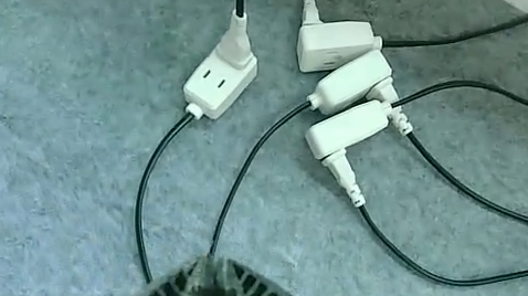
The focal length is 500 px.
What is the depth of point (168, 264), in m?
0.31
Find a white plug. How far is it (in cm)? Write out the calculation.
Position in the image: (226, 71)
Endpoints: (195, 116), (248, 38)
Span in pixels = √((248 - 195)² + (116 - 38)²) = 94 px
Actual span ≈ 6.1 cm
Depth = focal length · actual span / span in pixels = 500 · 6.1 / 94 = 32.4 cm
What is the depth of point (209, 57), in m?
0.33
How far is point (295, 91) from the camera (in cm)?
34.9
